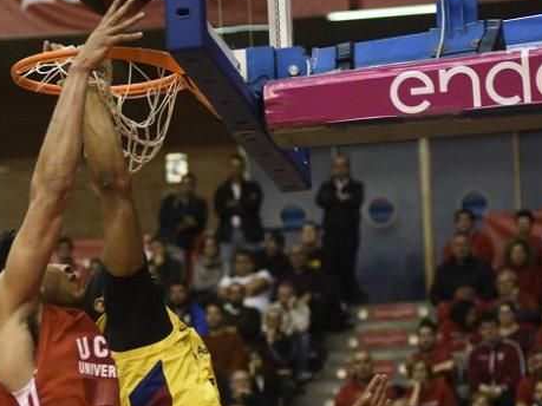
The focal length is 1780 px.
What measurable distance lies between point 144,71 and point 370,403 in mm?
1693

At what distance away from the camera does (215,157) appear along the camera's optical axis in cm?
2246

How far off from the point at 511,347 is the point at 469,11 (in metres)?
8.78

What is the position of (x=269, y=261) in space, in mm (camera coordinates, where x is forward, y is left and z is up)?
(18169, 12, -597)

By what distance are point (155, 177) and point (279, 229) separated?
1.74 m

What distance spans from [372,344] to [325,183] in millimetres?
1743

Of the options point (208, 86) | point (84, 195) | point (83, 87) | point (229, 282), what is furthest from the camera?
point (84, 195)

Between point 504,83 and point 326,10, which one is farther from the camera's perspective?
point 326,10

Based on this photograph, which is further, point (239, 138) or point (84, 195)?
point (84, 195)

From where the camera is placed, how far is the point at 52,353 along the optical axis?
524cm

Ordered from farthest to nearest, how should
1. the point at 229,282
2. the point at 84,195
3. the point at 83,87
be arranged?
the point at 84,195 > the point at 229,282 > the point at 83,87

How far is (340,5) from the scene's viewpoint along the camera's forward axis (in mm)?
18206

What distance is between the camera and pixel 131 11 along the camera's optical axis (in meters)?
5.55

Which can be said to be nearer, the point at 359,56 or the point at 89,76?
the point at 89,76

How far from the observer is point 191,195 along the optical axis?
19.2m

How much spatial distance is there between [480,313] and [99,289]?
11114 mm

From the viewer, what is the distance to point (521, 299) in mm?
16694

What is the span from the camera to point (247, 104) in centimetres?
678

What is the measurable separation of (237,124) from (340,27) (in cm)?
1215

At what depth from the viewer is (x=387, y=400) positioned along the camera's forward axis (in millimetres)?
6338

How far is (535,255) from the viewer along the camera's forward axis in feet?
56.6

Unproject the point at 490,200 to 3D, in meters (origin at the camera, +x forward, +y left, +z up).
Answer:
(21.93, -2.70, 0.04)

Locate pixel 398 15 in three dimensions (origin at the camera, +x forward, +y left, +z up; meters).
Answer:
(18.31, -1.30, 1.92)
